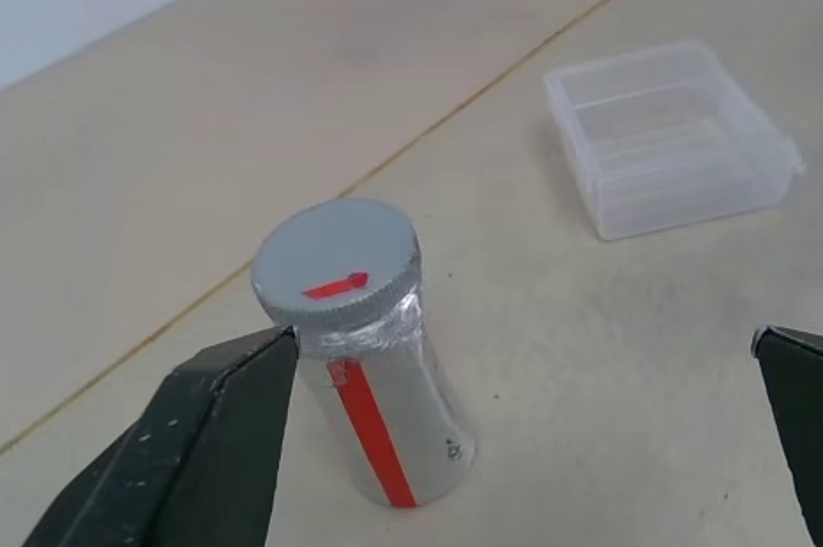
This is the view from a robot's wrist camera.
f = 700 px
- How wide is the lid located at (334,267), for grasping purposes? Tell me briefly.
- About 0.046 m.
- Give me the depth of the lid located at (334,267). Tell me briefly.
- 0.190 m.
